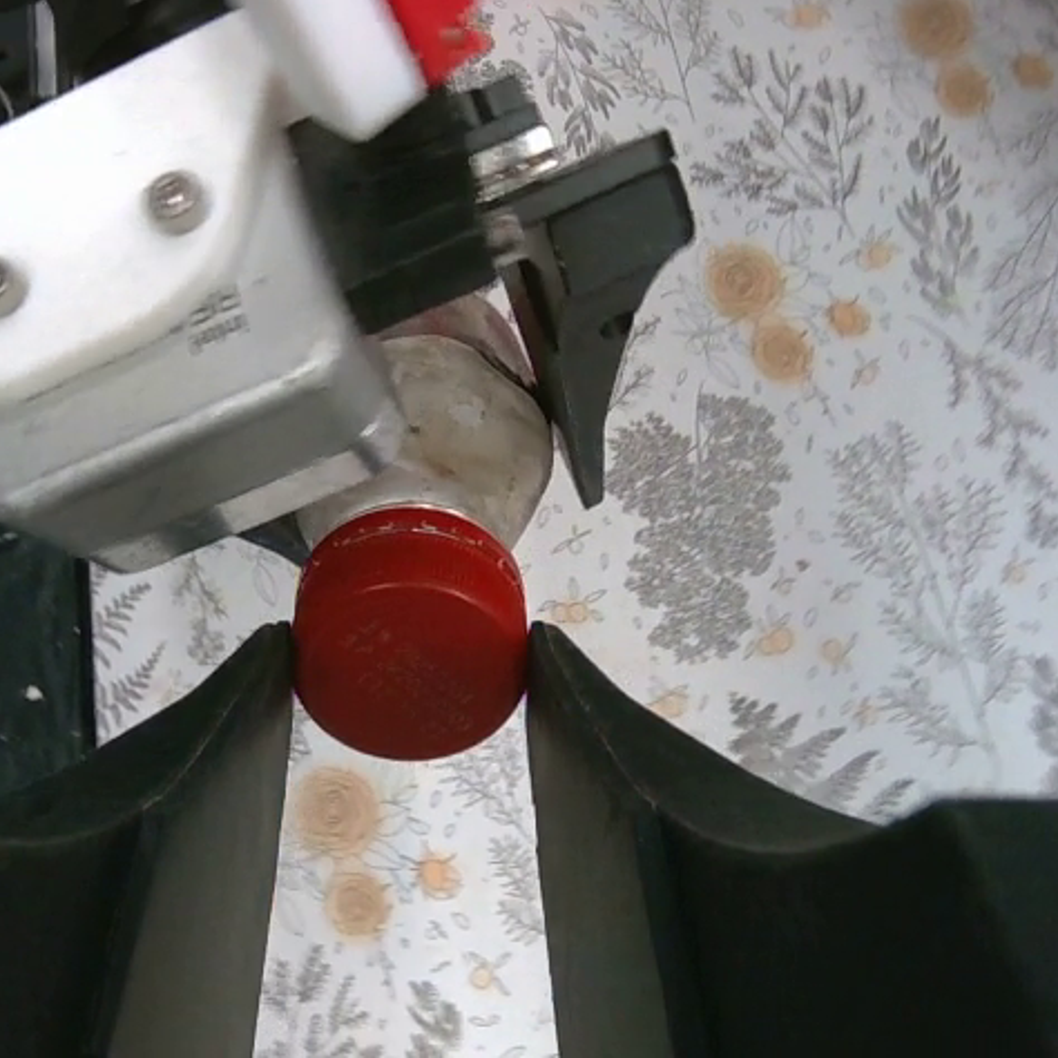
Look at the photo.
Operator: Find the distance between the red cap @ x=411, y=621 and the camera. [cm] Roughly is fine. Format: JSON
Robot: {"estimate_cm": 14}
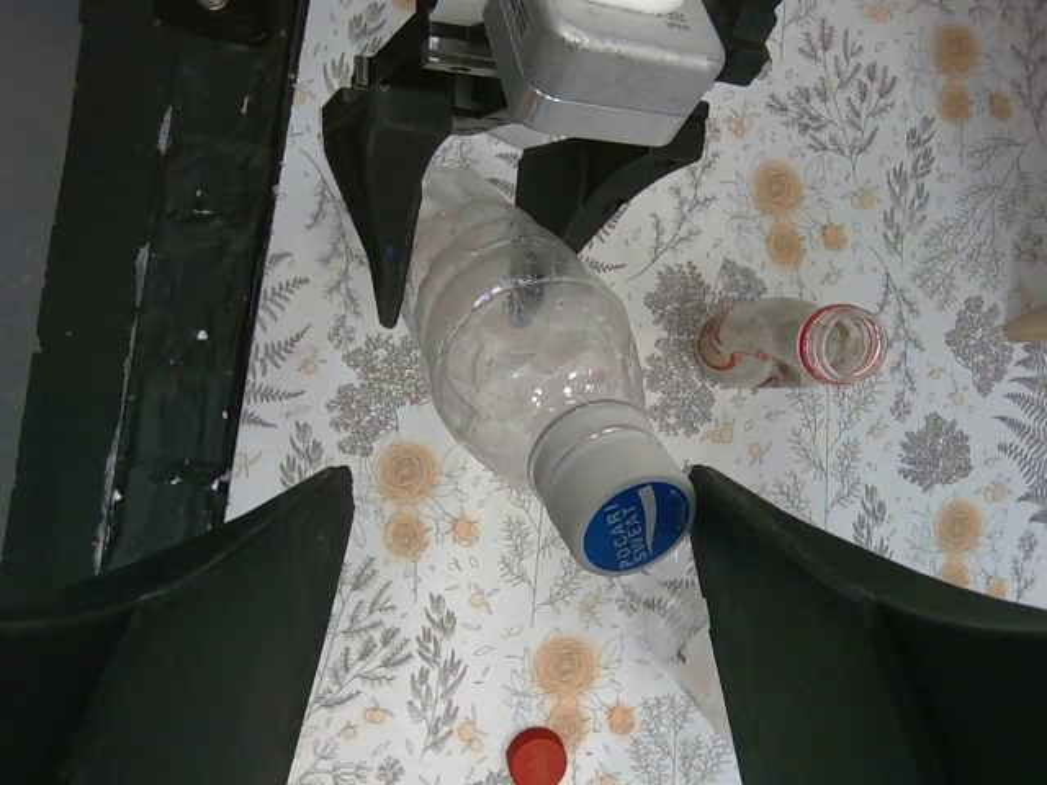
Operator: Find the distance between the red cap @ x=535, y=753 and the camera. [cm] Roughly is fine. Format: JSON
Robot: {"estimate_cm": 42}
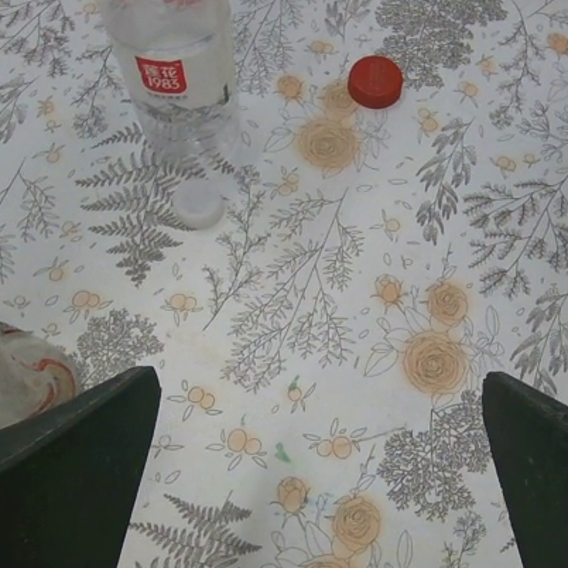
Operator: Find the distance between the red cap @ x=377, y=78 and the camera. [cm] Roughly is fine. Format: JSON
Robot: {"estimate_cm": 40}
